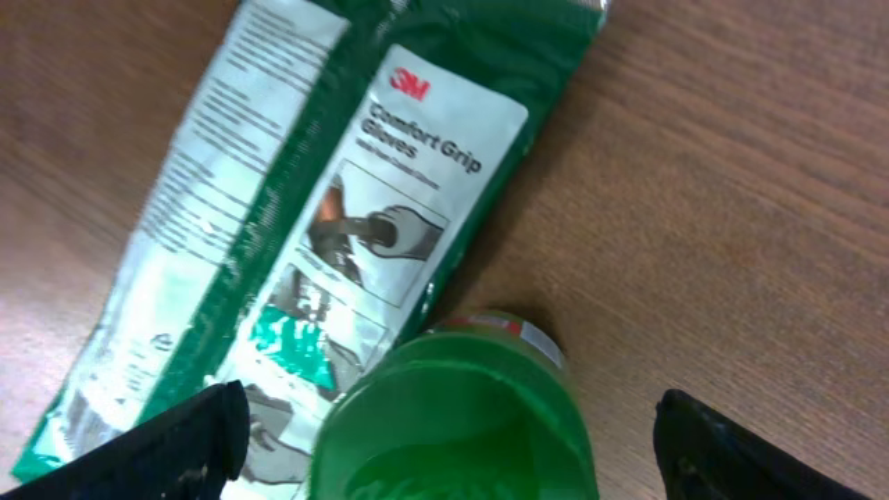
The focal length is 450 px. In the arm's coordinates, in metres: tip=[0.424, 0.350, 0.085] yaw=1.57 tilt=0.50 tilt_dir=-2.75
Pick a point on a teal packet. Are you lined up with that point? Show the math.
Teal packet: pixel (371, 104)
Spot straight below the gripper: (441, 410)
Offset right in the image: about -0.043 m
Offset up in the image: about 0.094 m
Image right, in the arm's axes = (cos(yaw), sin(yaw)) = (cos(1.57), sin(1.57)) = (0.001, 1.000)
Image up, in the arm's axes = (-sin(yaw), cos(yaw)) = (-1.000, 0.001)
Move = offset right * image right + offset up * image up = -0.043 * (0.001, 1.000) + 0.094 * (-1.000, 0.001) = (-0.094, -0.043) m
Goal = tip + move = (0.424, 0.350) + (-0.094, -0.043) = (0.330, 0.307) m
Distance to move = sqrt((-0.094)^2 + (-0.043)^2) = 0.103 m
Lined up (within 0.02 m)? 0.103 >= 0.02, so no
